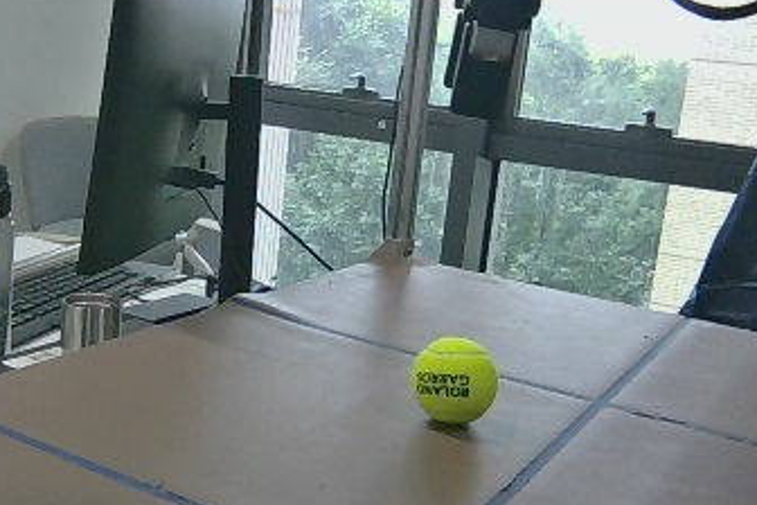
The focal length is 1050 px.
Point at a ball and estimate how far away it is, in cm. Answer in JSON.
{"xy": [456, 373], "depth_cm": 80.0}
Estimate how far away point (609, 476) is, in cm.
75.6
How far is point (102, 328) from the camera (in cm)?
100.1
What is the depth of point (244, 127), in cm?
124.1
